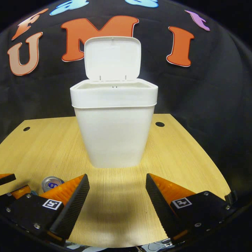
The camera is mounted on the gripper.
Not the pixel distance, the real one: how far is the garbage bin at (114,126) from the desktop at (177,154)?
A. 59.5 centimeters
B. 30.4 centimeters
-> B
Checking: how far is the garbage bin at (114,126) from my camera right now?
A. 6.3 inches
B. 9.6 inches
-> B
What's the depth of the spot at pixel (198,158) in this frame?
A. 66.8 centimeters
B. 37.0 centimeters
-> B
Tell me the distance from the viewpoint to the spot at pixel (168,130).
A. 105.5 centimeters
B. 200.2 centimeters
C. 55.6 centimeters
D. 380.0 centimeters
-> C
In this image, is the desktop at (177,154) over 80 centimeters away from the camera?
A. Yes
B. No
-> B
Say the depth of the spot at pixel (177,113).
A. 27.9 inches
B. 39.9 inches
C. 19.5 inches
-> A
